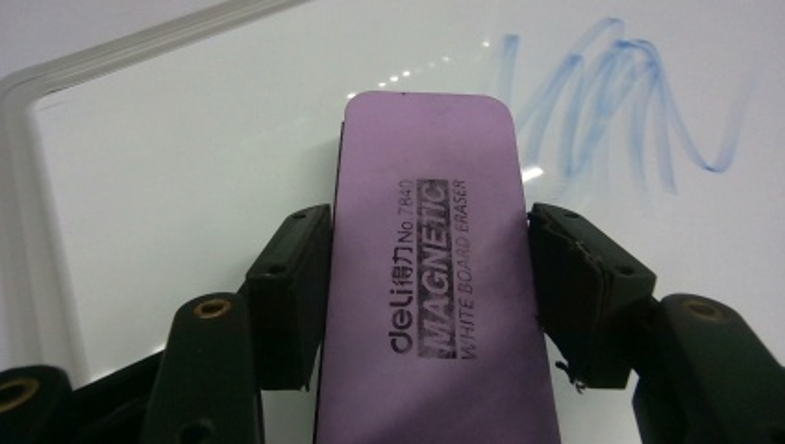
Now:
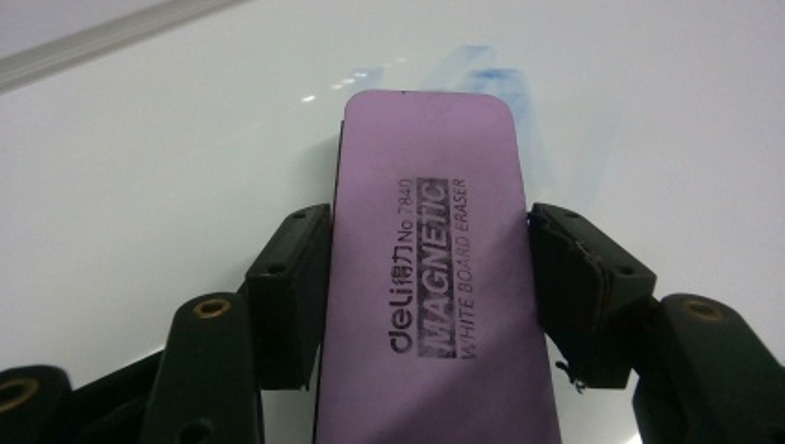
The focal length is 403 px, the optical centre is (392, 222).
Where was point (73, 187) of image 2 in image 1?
[262, 120]
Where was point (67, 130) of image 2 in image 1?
[252, 73]
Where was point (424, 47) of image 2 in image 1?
[567, 18]
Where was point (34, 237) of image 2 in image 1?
[234, 159]
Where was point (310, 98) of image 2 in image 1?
[464, 58]
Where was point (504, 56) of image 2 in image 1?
[644, 29]
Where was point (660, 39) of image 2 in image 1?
out of view
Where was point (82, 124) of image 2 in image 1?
[264, 69]
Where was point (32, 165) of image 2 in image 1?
[226, 100]
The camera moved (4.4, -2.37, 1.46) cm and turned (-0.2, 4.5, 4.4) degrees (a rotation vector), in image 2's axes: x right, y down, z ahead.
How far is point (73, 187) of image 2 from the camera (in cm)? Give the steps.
Match in image 1: (262, 120)
Lens distortion: small
With the camera's turn undone = (262, 120) rotated by (0.2, -4.5, -4.4) degrees = (218, 127)
Shift in x = 218 − 73 = 145 px
Pixels from centre = 218 − 392 = -174 px
Depth = (focal length × move right − pixels from centre × move ahead) / shift = (403 × 4.4 − (-174) × 1.46) / 145 = (1773.2 − (-254.04)) / 145 = 2027.24 / 145 = 14.0 cm
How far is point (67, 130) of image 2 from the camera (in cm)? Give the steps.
Match in image 1: (252, 73)
Lens distortion: small
With the camera's turn undone = (252, 73) rotated by (0.2, -4.5, -4.4) degrees = (204, 79)
Shift in x = 204 − 67 = 137 px
Pixels from centre = 204 − 392 = -188 px
Depth = (focal length × move right − pixels from centre × move ahead) / shift = (403 × 4.4 − (-188) × 1.46) / 137 = (1773.2 − (-274.48)) / 137 = 2047.68 / 137 = 14.9 cm
